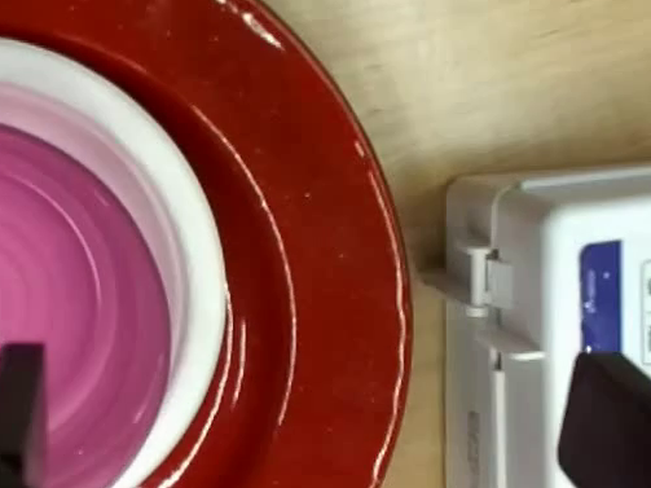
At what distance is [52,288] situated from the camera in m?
0.276

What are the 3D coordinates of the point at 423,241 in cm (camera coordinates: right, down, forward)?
(3.0, -0.1, 31.4)

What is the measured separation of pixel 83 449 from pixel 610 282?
0.155 metres

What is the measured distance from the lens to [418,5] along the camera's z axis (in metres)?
0.299

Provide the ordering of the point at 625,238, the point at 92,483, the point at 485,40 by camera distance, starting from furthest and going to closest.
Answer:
the point at 485,40 > the point at 92,483 > the point at 625,238

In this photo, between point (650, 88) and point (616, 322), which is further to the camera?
point (650, 88)

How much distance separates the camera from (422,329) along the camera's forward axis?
319mm

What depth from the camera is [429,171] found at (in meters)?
0.311

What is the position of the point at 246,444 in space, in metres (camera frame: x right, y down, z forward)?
(-0.025, 0.063, 0.295)

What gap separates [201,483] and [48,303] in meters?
0.075

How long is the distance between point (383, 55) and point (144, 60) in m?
0.076

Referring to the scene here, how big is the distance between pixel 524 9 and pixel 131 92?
0.124m

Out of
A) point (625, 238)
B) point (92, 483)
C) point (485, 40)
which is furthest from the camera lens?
point (485, 40)

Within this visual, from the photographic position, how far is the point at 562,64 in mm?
315

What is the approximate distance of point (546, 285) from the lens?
0.254 meters

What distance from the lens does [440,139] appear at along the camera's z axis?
0.310 m

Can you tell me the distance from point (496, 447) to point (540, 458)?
0.061 ft

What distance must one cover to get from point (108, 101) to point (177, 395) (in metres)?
0.090

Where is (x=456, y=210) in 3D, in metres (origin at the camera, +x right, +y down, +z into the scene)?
(0.038, -0.010, 0.301)

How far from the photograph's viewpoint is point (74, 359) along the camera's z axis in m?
0.280

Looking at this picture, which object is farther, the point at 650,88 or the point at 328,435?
the point at 650,88

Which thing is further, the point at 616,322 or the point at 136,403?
the point at 136,403

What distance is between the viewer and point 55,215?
27.1 cm
